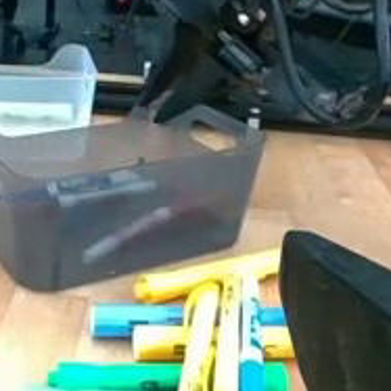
shallower of the spot at pixel (120, 354) and the spot at pixel (214, 204): The spot at pixel (120, 354)
the spot at pixel (76, 205) depth from viewpoint: 0.403 meters
the spot at pixel (19, 28) distance from lens: 3.431 meters
measured depth of the spot at pixel (24, 124): 0.604 meters
measured depth of the spot at pixel (281, 346): 0.392 meters
